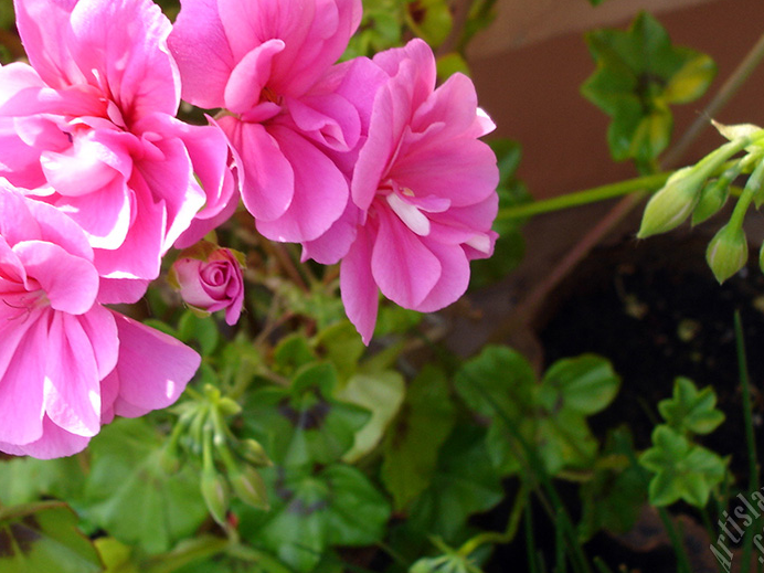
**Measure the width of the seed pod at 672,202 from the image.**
A gripper closing on the seed pod at 672,202 needs an opening of about 0.2 inches.

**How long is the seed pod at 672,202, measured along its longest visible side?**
The longest side of the seed pod at 672,202 is approximately 0.5 inches.

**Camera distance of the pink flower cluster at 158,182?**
From where the picture was taken, the pink flower cluster at 158,182 is about 6.1 inches away.

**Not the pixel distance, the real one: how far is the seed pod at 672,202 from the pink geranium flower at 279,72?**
The distance separating the seed pod at 672,202 and the pink geranium flower at 279,72 is roughly 2.4 inches.

